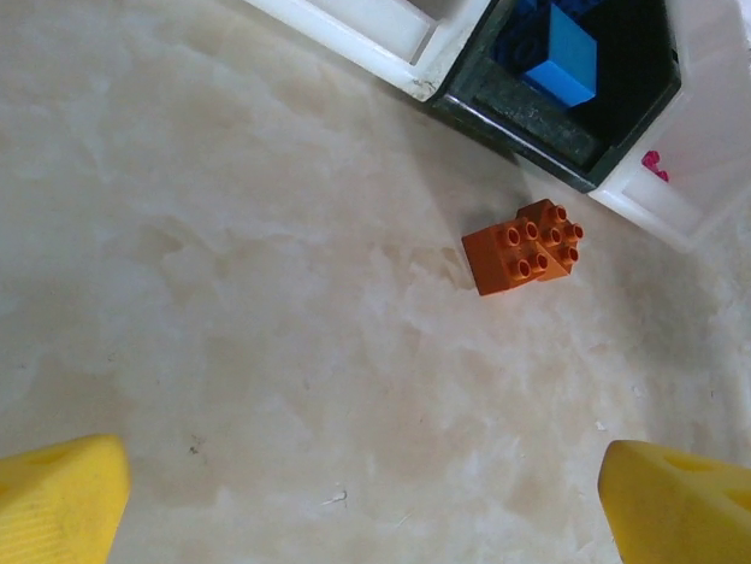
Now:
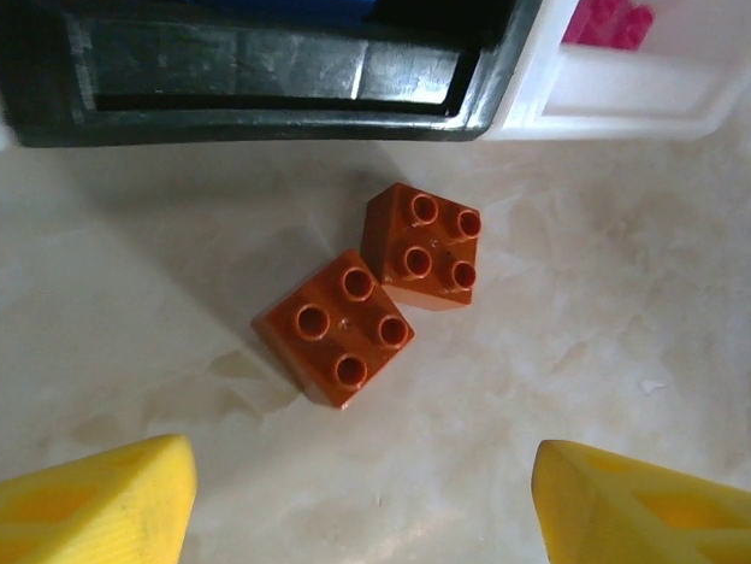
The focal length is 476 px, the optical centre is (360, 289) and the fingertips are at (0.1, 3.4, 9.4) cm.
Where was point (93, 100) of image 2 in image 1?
[470, 96]
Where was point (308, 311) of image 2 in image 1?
[512, 231]
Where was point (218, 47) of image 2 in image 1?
[518, 96]
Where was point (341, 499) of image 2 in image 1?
[483, 355]
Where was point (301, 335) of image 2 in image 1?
[507, 239]
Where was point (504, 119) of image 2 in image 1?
[604, 187]
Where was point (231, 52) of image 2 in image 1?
[521, 101]
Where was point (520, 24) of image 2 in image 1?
[630, 140]
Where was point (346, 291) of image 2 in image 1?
[527, 231]
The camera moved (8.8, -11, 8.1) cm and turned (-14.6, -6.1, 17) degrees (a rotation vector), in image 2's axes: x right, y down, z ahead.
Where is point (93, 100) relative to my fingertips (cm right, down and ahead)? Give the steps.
Match in image 1: (470, 96)
Lens distortion: small
Corrected for the turn = (470, 96) rotated by (14.6, 6.1, -17) degrees = (453, -111)
Parallax in x = 453 - 93 = 360 px
Pixels from centre = 453 - 360 = 93 px
Depth = (focal length × move right - pixels from centre × move ahead) / parallax = (476 × 8.8 - 93 × 8.1) / 360 = (4188.8 - 753.3) / 360 = 3435.5 / 360 = 9.5 cm
Right of the camera = (x - centre x) × depth / focal length = (93 - 360) × 9.5 / 476 = -5.3 cm
Down from the camera = (y - centre y) × depth / focal length = (100 - 289) × 9.5 / 476 = -3.8 cm
Offset = (right, down, depth) - fingertips = (-5.3, -3.8, 9.5) - (0.1, 3.4, 9.4) = (-5.4, -7.2, 0.1) cm
If I closed now, would that point be between the fingertips? no
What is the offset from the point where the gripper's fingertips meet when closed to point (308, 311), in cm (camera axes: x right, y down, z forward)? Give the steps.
Match in image 1: (512, 231)
Lens distortion: small
Corrected for the turn = (512, 231) rotated by (14.6, 6.1, -17) degrees = (538, 41)
Parallax in y = 41 - 311 = -270 px
Pixels from centre = 41 - 289 = -248 px
Depth = (focal length × move down - pixels from centre × move ahead) / parallax = (476 × (-11) - (-248) × 8.1) / (-270) = (-5236 - (-2008.8)) / (-270) = -3227.2 / (-270) = 12.0 cm
Right of the camera = (x - centre x) × depth / focal length = (308 - 360) × 12.0 / 476 = -1.3 cm
Down from the camera = (y - centre y) × depth / focal length = (311 - 289) × 12.0 / 476 = 0.6 cm
Offset = (right, down, depth) - fingertips = (-1.3, 0.6, 12.0) - (0.1, 3.4, 9.4) = (-1.4, -2.8, 2.6) cm
If I closed now, would that point be between the fingertips? no
